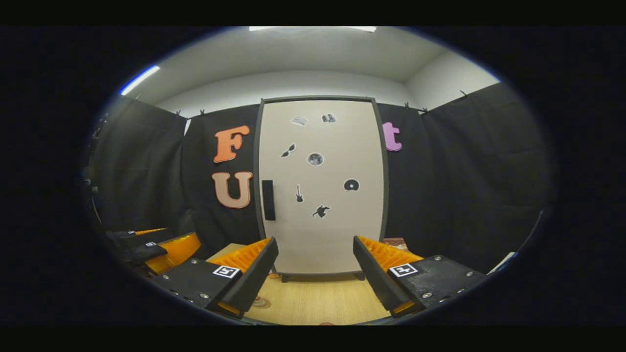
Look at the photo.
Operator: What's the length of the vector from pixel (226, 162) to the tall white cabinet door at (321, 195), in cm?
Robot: 85.8 cm.
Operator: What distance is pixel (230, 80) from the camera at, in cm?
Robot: 143.5 cm.
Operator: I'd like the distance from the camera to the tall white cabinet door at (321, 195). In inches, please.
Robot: 17.3 in.
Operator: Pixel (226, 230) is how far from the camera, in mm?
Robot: 964 mm.
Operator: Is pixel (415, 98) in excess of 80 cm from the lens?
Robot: Yep.
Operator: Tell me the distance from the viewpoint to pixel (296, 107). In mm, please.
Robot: 444 mm.
